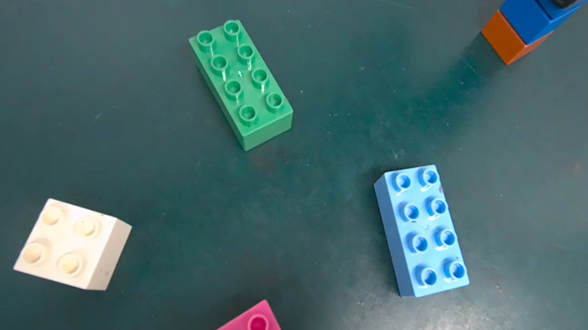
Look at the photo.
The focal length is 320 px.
Which side edge of the image is the light blue brick at (421,234) close to, right or left?
right
Pushing the light blue brick at (421,234) over toward the long green brick at (249,95): right or left, camera view?
left
